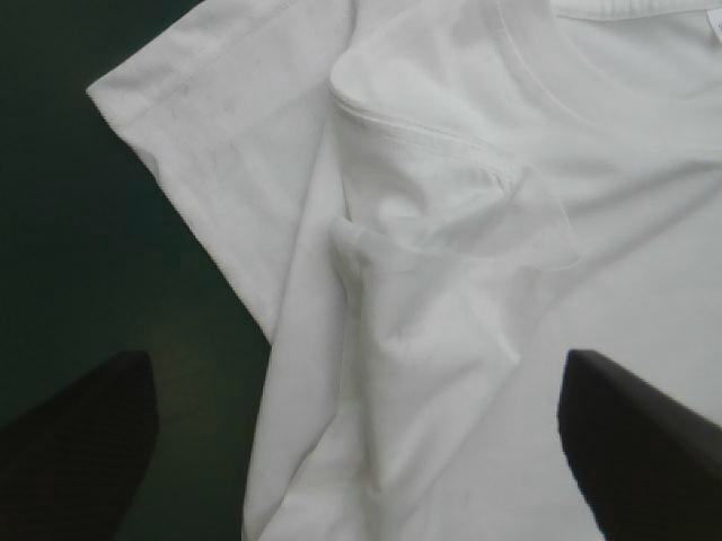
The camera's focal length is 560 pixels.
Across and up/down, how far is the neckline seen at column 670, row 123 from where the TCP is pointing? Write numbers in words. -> thirteen centimetres to the right / three centimetres up
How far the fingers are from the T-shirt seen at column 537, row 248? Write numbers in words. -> fifteen centimetres
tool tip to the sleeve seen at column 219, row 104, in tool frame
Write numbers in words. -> six centimetres to the left / four centimetres up / sixteen centimetres forward
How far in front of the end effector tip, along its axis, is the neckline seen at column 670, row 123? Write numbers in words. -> fourteen centimetres
